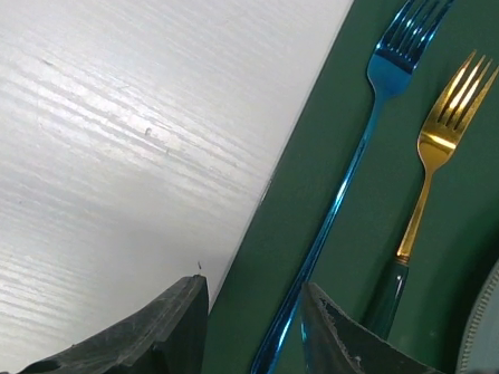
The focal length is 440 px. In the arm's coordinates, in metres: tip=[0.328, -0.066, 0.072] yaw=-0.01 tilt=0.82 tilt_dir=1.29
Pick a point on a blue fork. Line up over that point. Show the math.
Blue fork: at (411, 30)
Where the gripper would land: (221, 261)
Offset right in the image ≈ 0.093 m
Offset up in the image ≈ 0.112 m
Image right, in the arm's axes = (cos(yaw), sin(yaw)) = (cos(-0.01), sin(-0.01)) = (1.000, -0.010)
Image up, in the arm's axes = (-sin(yaw), cos(yaw)) = (0.010, 1.000)
Move = offset right × image right + offset up × image up = 0.093 × (1.000, -0.010) + 0.112 × (0.010, 1.000) = (0.094, 0.111) m
Target = tip + move = (0.328, -0.066) + (0.094, 0.111) = (0.422, 0.045) m
Length of the move = √(0.094² + 0.111²) = 0.145 m
Lined up already (within 0.02 m)? 0.145 ≥ 0.02, so no
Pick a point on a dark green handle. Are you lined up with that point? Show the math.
Dark green handle: at (381, 314)
Where the gripper would land: (221, 261)
Offset right in the image ≈ 0.082 m
Offset up in the image ≈ -0.030 m
Image right, in the arm's axes = (cos(yaw), sin(yaw)) = (cos(-0.01), sin(-0.01)) = (1.000, -0.010)
Image up, in the arm's axes = (-sin(yaw), cos(yaw)) = (0.010, 1.000)
Move = offset right × image right + offset up × image up = 0.082 × (1.000, -0.010) + (-0.030) × (0.010, 1.000) = (0.082, -0.031) m
Target = tip + move = (0.328, -0.066) + (0.082, -0.031) = (0.410, -0.097) m
Length of the move = √(0.082² + (-0.031)²) = 0.088 m
Lined up (within 0.02 m)? 0.088 ≥ 0.02, so no
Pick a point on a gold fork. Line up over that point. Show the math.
Gold fork: at (456, 107)
Where the gripper would land: (221, 261)
Offset right in the image ≈ 0.122 m
Offset up in the image ≈ 0.077 m
Image right, in the arm's axes = (cos(yaw), sin(yaw)) = (cos(-0.01), sin(-0.01)) = (1.000, -0.010)
Image up, in the arm's axes = (-sin(yaw), cos(yaw)) = (0.010, 1.000)
Move = offset right × image right + offset up × image up = 0.122 × (1.000, -0.010) + 0.077 × (0.010, 1.000) = (0.123, 0.076) m
Target = tip + move = (0.328, -0.066) + (0.123, 0.076) = (0.451, 0.010) m
Length of the move = √(0.123² + 0.076²) = 0.145 m
Lined up already (within 0.02 m)? 0.145 ≥ 0.02, so no
